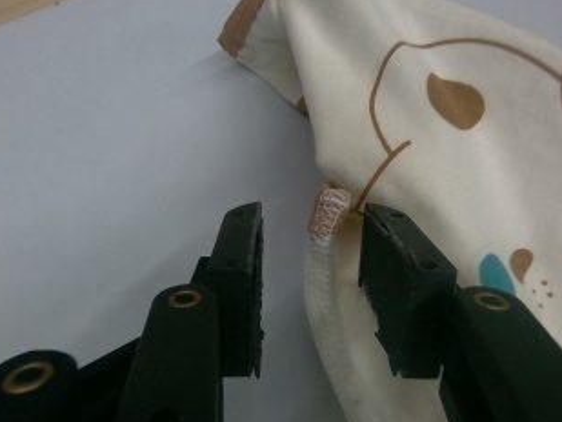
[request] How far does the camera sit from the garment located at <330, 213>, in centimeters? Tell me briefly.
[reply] The garment located at <330, 213> sits 9.2 centimeters from the camera.
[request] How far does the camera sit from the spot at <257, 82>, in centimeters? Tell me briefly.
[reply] The spot at <257, 82> sits 19.2 centimeters from the camera.
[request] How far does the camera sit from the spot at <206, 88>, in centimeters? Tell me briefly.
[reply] The spot at <206, 88> sits 19.0 centimeters from the camera.
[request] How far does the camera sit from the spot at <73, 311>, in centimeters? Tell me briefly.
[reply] The spot at <73, 311> sits 13.7 centimeters from the camera.
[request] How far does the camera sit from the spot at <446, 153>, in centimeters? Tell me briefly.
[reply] The spot at <446, 153> sits 11.1 centimeters from the camera.
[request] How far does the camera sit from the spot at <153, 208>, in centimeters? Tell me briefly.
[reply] The spot at <153, 208> sits 15.8 centimeters from the camera.
